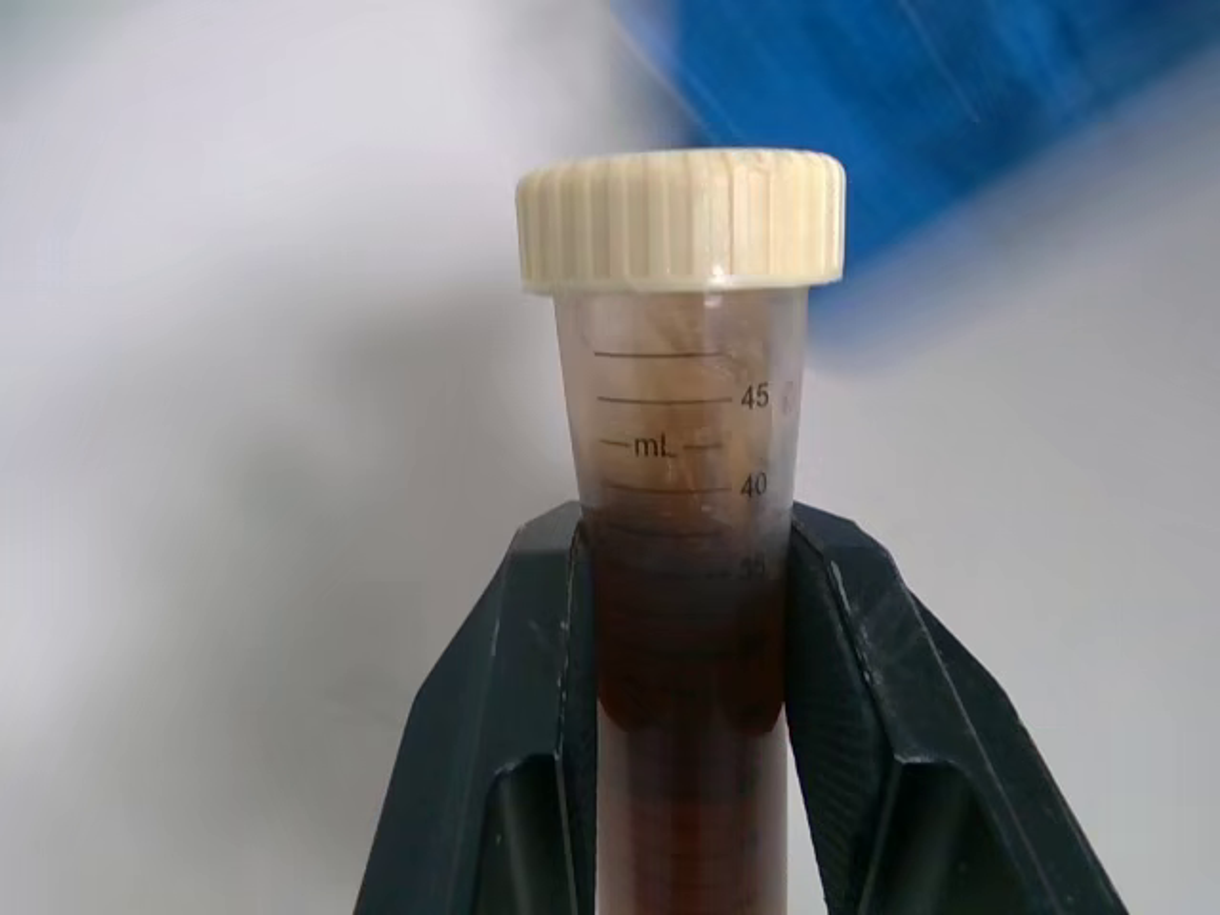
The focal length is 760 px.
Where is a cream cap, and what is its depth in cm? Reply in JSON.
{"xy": [683, 220], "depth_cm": 6.7}
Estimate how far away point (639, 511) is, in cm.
7.9
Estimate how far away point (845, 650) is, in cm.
6.6
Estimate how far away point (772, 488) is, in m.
0.079
